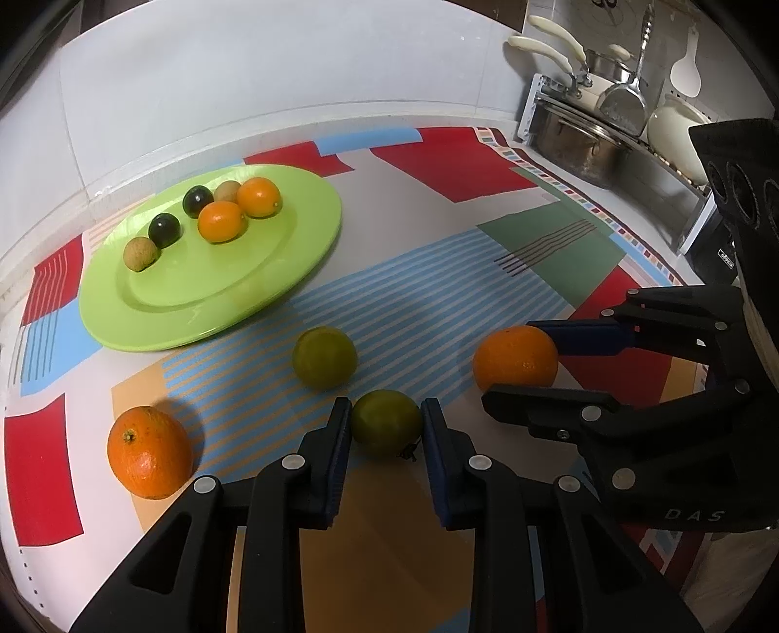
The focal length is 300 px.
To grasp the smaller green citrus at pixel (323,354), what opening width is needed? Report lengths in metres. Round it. ~0.03 m
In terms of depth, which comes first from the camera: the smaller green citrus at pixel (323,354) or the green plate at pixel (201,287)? the smaller green citrus
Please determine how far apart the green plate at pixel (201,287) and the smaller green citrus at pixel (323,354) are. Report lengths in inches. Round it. ~4 in
